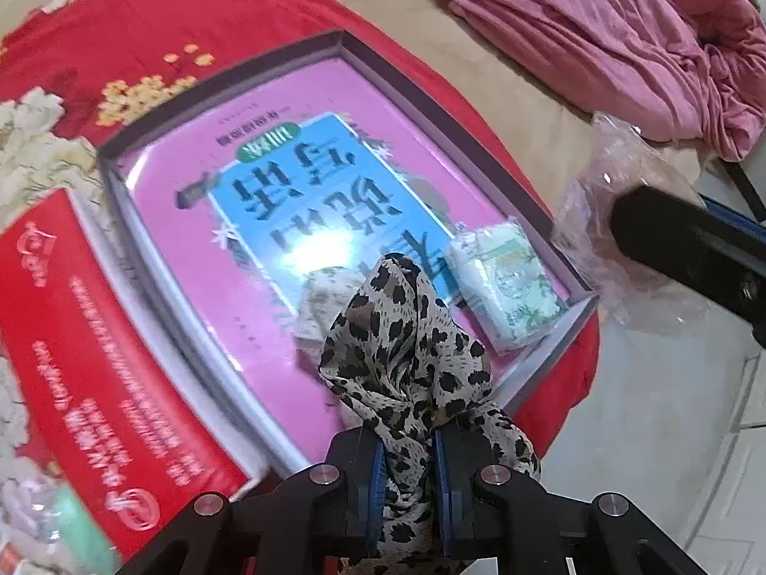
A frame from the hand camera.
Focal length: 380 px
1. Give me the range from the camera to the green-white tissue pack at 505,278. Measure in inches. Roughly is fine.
Approximately 9 inches.
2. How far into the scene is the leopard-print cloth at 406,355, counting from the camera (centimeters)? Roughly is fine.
Approximately 10 centimeters.
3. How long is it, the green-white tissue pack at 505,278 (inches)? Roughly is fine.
Approximately 3 inches.
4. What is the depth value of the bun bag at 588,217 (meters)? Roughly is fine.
Approximately 0.09 meters.
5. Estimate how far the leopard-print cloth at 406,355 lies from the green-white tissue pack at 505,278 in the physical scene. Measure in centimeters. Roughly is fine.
Approximately 14 centimeters.
